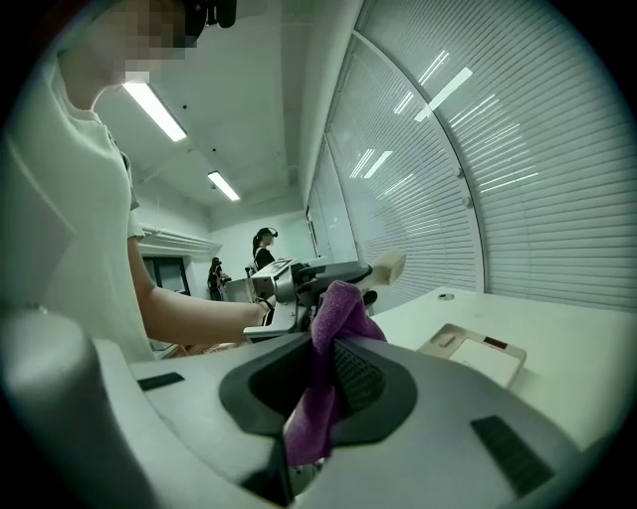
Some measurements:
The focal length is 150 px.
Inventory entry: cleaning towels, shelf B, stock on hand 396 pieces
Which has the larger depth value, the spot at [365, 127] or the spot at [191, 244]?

spot at [191, 244]

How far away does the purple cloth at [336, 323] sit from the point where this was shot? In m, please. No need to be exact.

0.1

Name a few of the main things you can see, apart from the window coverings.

purple cloth, people, white table, ceiling lights

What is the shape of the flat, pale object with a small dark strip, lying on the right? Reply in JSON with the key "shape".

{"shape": "rounded rectangle"}

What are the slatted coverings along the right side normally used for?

blocking light and giving privacy

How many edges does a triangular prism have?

nine

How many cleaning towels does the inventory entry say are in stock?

396 pieces

